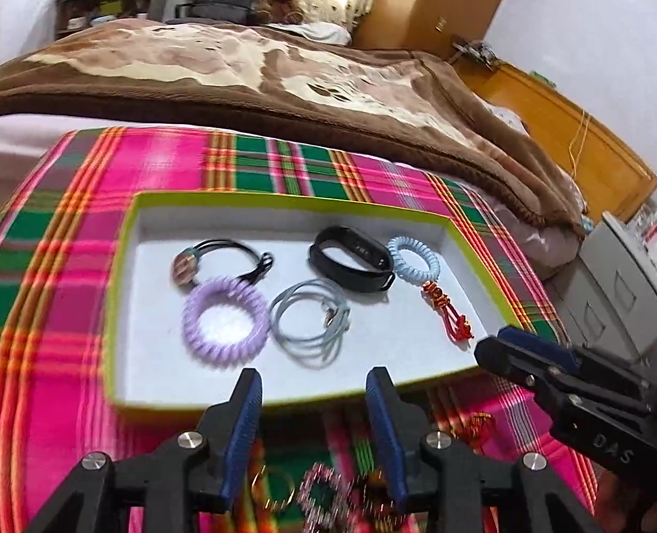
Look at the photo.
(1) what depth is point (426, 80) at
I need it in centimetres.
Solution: About 136.8 cm from the camera.
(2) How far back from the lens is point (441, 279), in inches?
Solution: Looks like 11.4 in.
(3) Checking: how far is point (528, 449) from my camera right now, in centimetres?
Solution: About 19.2 cm from the camera.
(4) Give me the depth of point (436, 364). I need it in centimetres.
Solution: 21.9 cm, roughly.
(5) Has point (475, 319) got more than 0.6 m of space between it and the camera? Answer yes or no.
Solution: no
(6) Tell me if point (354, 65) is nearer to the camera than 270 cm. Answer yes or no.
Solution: yes
